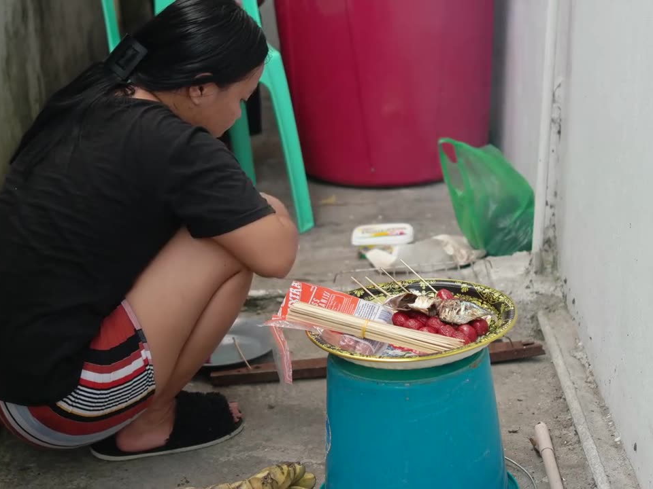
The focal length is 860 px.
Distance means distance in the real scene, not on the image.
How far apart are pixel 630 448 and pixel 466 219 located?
3.75 feet

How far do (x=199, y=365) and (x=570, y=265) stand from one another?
91 cm

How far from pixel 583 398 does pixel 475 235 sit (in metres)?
0.86

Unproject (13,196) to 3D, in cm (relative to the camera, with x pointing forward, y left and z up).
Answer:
(147, 53, 8)

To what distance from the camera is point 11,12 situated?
2.63 metres

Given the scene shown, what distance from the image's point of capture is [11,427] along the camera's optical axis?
5.19 feet

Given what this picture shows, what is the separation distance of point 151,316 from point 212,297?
0.43 feet

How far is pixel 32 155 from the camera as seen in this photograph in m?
1.48

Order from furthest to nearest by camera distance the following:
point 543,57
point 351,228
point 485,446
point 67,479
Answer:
point 351,228 > point 543,57 > point 67,479 > point 485,446

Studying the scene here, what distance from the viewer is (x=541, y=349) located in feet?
6.47

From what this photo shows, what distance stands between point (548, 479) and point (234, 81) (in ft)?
2.97

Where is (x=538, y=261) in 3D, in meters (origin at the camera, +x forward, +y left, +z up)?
(2.20, -0.54, -0.04)

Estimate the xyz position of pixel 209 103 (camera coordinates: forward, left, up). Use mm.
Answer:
(1516, 205, 247)

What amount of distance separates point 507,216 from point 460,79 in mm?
819

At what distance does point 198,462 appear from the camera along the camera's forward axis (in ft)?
5.61

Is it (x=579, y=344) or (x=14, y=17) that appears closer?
(x=579, y=344)

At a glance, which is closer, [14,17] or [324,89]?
[14,17]

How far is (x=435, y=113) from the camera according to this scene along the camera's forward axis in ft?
10.2

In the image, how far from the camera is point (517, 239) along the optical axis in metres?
2.49

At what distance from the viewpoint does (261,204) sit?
1.44 meters

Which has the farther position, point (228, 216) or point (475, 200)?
point (475, 200)

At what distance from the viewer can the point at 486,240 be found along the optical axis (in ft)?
8.18

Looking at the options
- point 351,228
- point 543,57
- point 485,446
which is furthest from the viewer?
point 351,228
